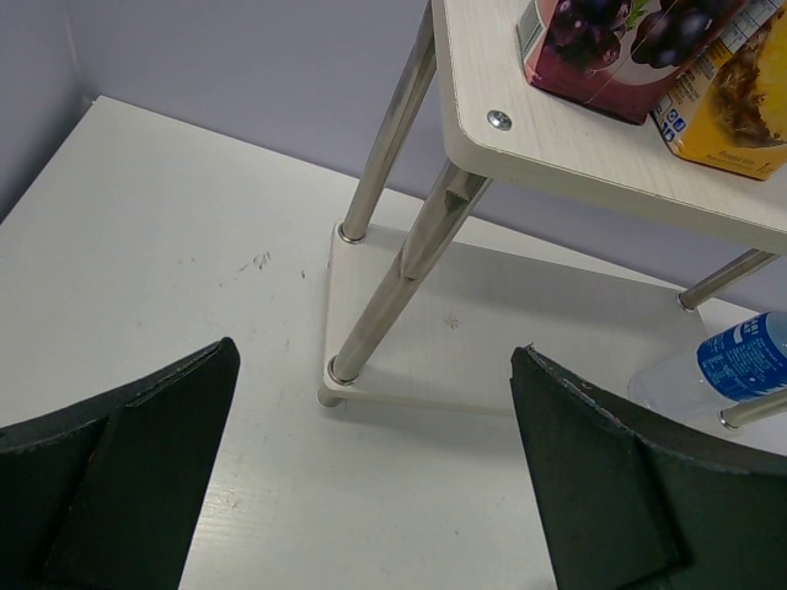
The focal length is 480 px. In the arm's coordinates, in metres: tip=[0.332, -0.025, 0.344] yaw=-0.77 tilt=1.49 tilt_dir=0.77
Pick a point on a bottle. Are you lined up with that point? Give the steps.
Bottle: pixel (739, 365)
Where the gripper would land if lowered straight down: (257, 525)
Gap right in the image: about 0.380 m
Gap up in the image: about 0.124 m
Image right, in the arm's axes = (cos(yaw), sin(yaw)) = (cos(-0.77), sin(-0.77)) = (0.718, -0.696)
Image up, in the arm's axes = (-sin(yaw), cos(yaw)) = (0.696, 0.718)
Move = gap right * image right + gap up * image up = 0.380 * (0.718, -0.696) + 0.124 * (0.696, 0.718) = (0.359, -0.175) m
Goal = tip + move = (0.332, -0.025) + (0.359, -0.175) = (0.691, -0.200) m
Length of the move = sqrt(0.359^2 + (-0.175)^2) = 0.399 m
Lined up (within 0.02 m)? 0.399 >= 0.02, so no
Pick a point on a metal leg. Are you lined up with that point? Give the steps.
Metal leg: pixel (422, 62)
Where the gripper would land if lowered straight down: (257, 525)
Gap right in the image: about 0.042 m
Gap up in the image: about 0.269 m
Image right, in the arm's axes = (cos(yaw), sin(yaw)) = (cos(-0.77), sin(-0.77)) = (0.718, -0.696)
Image up, in the arm's axes = (-sin(yaw), cos(yaw)) = (0.696, 0.718)
Move = gap right * image right + gap up * image up = 0.042 * (0.718, -0.696) + 0.269 * (0.696, 0.718) = (0.217, 0.164) m
Goal = tip + move = (0.332, -0.025) + (0.217, 0.164) = (0.549, 0.139) m
Length of the move = sqrt(0.217^2 + 0.164^2) = 0.272 m
Lined up (within 0.02 m)? 0.272 >= 0.02, so no
